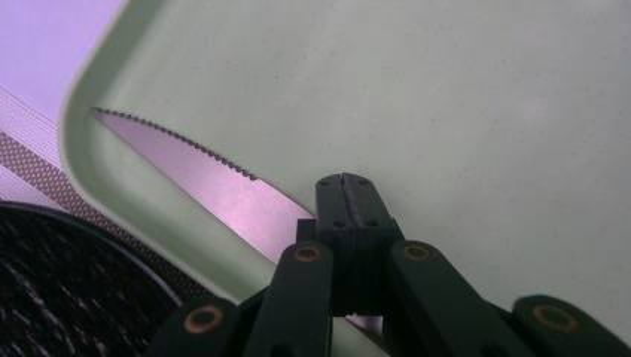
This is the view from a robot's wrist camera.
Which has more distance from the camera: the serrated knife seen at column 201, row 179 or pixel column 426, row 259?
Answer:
The farther one is the serrated knife seen at column 201, row 179.
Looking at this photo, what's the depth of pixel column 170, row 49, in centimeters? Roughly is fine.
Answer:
The camera is 13 centimeters from pixel column 170, row 49.
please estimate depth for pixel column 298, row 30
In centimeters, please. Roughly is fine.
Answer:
Around 12 centimeters.
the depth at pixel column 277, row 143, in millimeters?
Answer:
Maybe 119 millimeters.
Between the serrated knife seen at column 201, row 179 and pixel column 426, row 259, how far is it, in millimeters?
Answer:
About 86 millimeters apart.
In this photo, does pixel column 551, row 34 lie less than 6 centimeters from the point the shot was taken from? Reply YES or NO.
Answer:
NO
